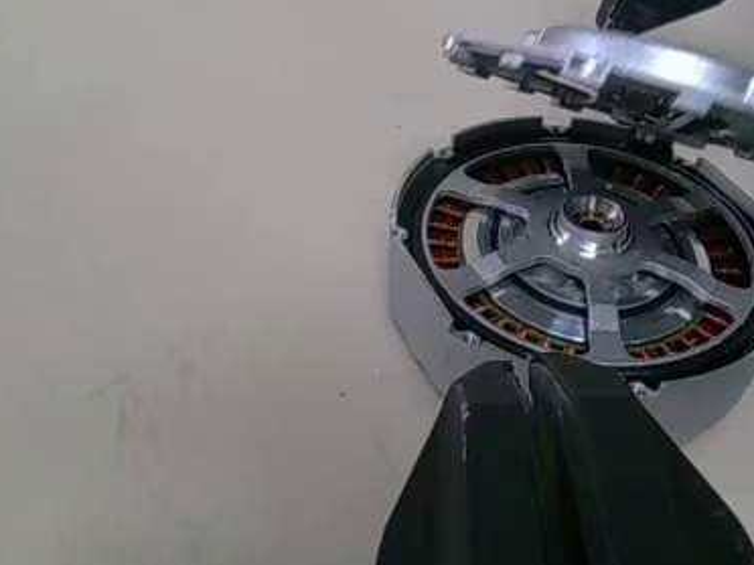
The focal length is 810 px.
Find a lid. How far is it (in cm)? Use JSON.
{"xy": [661, 90], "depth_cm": 13.0}
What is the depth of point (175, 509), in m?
0.147
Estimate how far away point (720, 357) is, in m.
0.151
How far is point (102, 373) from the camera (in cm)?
16.5
